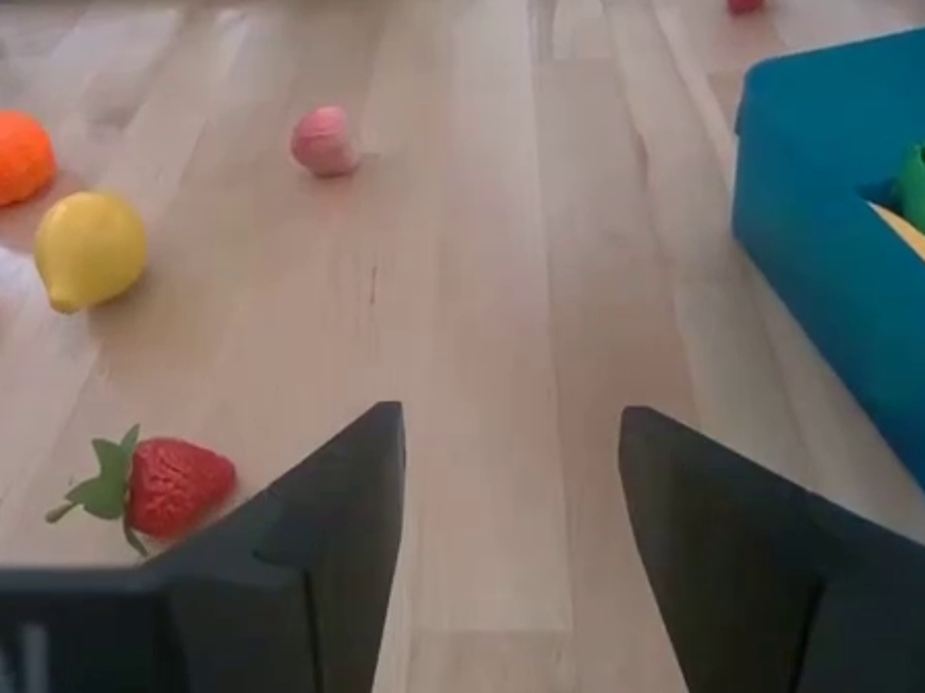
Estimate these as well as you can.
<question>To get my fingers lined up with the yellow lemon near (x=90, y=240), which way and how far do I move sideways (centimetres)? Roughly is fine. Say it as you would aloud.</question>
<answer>Sixteen centimetres left.</answer>
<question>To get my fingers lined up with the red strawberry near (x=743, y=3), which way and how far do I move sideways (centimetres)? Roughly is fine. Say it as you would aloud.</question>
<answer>Seventeen centimetres right.</answer>
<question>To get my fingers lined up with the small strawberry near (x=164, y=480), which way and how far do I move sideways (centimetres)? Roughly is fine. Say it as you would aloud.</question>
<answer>Ten centimetres left.</answer>
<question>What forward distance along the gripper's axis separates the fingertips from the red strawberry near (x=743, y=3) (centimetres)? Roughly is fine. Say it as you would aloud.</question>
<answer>Thirty-five centimetres.</answer>
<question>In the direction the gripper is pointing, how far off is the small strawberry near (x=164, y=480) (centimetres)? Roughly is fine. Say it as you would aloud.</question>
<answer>Nine centimetres.</answer>
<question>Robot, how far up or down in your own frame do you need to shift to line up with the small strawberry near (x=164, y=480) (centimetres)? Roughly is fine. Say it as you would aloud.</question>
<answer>Six centimetres down.</answer>
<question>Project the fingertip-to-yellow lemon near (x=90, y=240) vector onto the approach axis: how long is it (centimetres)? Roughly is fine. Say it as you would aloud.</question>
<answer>Eighteen centimetres.</answer>
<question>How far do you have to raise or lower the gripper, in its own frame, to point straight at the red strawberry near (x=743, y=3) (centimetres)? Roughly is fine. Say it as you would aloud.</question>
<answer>Ten centimetres up.</answer>
